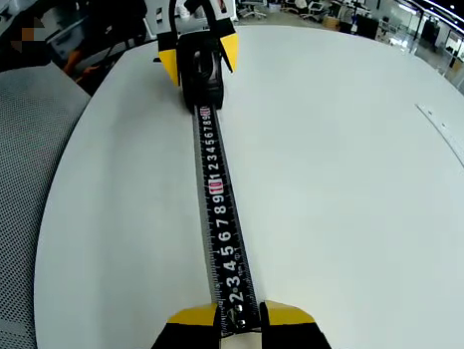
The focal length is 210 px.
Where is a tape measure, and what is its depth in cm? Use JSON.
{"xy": [234, 296], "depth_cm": 11.4}
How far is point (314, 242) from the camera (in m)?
0.14
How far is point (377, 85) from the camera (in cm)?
26.9
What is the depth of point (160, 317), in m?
0.12
